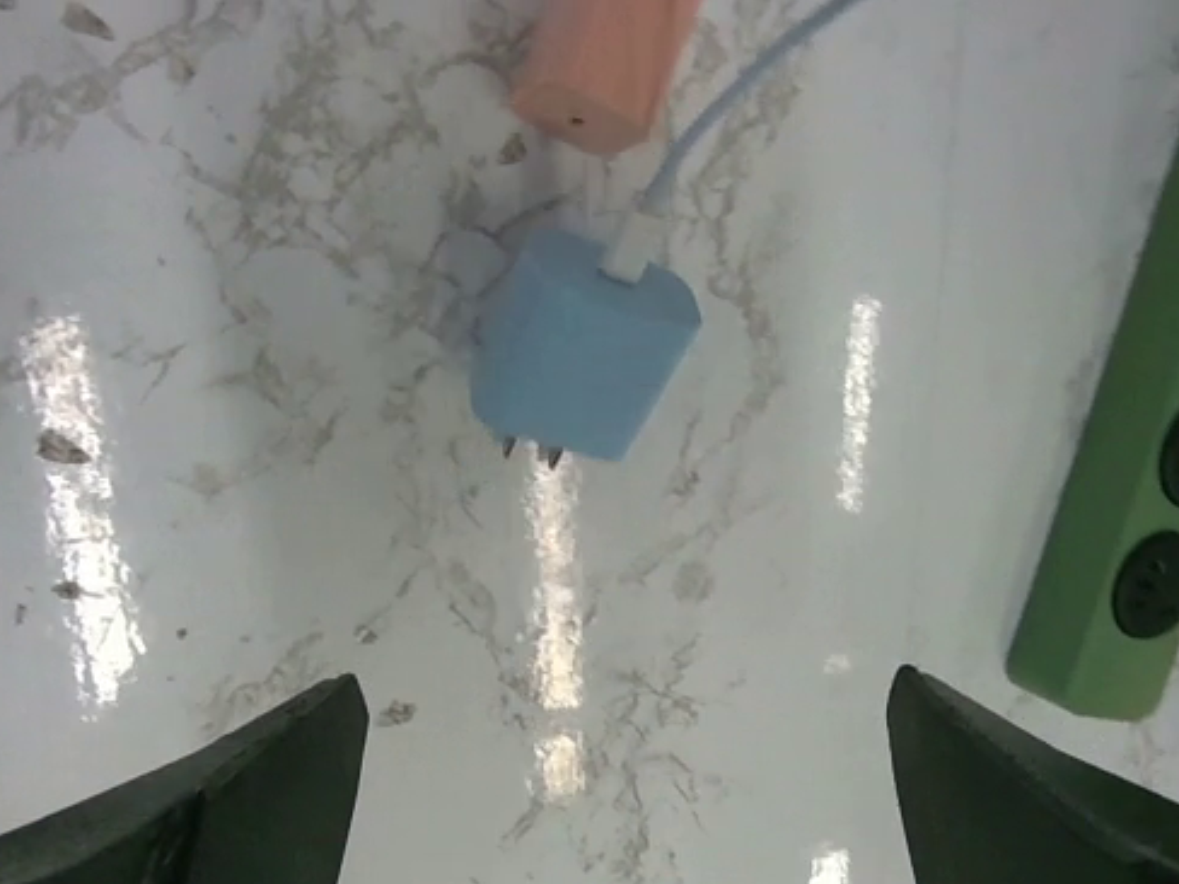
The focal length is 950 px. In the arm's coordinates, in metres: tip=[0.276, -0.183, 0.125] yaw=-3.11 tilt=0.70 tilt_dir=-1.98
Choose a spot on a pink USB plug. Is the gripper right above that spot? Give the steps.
Pink USB plug: at (590, 88)
Spot straight below the gripper: (480, 547)
Offset right in the picture ~ 0.018 m
Offset up in the picture ~ 0.105 m
Picture right, in the arm's axes = (cos(yaw), sin(yaw)) = (cos(-3.11), sin(-3.11)) = (-1.000, -0.032)
Picture up, in the arm's axes = (-sin(yaw), cos(yaw)) = (0.032, -1.000)
Move = offset right * picture right + offset up * picture up = 0.018 * (-1.000, -0.032) + 0.105 * (0.032, -1.000) = (-0.015, -0.106) m
Target = tip + move = (0.276, -0.183) + (-0.015, -0.106) = (0.261, -0.289) m
Length of the move = sqrt((-0.015)**2 + (-0.106)**2) = 0.107 m
Lined up (within 0.02 m)? 0.107 >= 0.02, so no
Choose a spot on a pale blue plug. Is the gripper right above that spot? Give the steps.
Pale blue plug: at (581, 358)
Spot straight below the gripper: (480, 547)
Offset right in the picture ~ 0.018 m
Offset up in the picture ~ 0.050 m
Picture right, in the arm's axes = (cos(yaw), sin(yaw)) = (cos(-3.11), sin(-3.11)) = (-1.000, -0.032)
Picture up, in the arm's axes = (-sin(yaw), cos(yaw)) = (0.032, -1.000)
Move = offset right * picture right + offset up * picture up = 0.018 * (-1.000, -0.032) + 0.050 * (0.032, -1.000) = (-0.016, -0.051) m
Target = tip + move = (0.276, -0.183) + (-0.016, -0.051) = (0.260, -0.234) m
Length of the move = sqrt((-0.016)**2 + (-0.051)**2) = 0.053 m
Lined up (within 0.02 m)? 0.053 >= 0.02, so no
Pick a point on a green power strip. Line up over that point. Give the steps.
Green power strip: at (1095, 648)
Spot straight below the gripper: (480, 547)
Offset right in the picture ~ 0.195 m
Offset up in the picture ~ -0.042 m
Picture right, in the arm's axes = (cos(yaw), sin(yaw)) = (cos(-3.11), sin(-3.11)) = (-1.000, -0.032)
Picture up, in the arm's axes = (-sin(yaw), cos(yaw)) = (0.032, -1.000)
Move = offset right * picture right + offset up * picture up = 0.195 * (-1.000, -0.032) + (-0.042) * (0.032, -1.000) = (-0.196, 0.036) m
Target = tip + move = (0.276, -0.183) + (-0.196, 0.036) = (0.080, -0.147) m
Length of the move = sqrt((-0.196)**2 + 0.036**2) = 0.199 m
Lined up before moving (within 0.02 m)? 0.199 >= 0.02, so no
